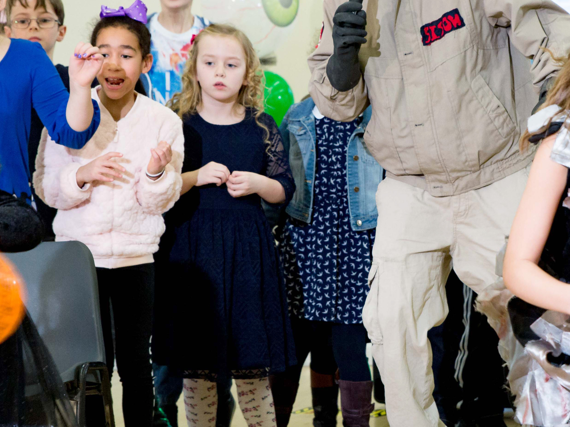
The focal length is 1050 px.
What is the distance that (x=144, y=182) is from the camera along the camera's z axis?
2945 mm

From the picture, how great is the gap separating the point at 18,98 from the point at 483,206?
4.11 feet

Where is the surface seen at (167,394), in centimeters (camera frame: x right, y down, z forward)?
(-42, 65, 384)

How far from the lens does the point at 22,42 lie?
2740 mm

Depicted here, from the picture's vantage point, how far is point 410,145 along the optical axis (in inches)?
115

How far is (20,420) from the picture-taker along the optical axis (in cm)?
168

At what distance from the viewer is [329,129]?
133 inches

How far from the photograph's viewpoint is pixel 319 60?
3096 millimetres

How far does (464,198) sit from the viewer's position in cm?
290

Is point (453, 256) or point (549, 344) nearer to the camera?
point (549, 344)

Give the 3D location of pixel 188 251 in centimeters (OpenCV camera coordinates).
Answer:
(-28, 11, 315)

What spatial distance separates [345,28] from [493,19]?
1.43 ft

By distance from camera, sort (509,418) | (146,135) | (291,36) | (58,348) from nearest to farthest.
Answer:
(58,348)
(146,135)
(509,418)
(291,36)

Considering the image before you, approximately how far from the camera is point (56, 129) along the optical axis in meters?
2.76

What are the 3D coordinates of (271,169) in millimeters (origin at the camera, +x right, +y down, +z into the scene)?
(-40, -134, 3251)

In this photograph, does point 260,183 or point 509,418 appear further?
point 509,418

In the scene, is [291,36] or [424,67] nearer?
[424,67]

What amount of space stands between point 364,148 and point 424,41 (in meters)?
0.49

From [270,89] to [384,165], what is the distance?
1.34 metres

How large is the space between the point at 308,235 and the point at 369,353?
1.80 metres

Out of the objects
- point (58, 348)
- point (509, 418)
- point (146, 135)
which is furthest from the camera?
point (509, 418)

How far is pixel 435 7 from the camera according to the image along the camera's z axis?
114 inches

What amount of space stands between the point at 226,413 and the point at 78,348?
1.28m
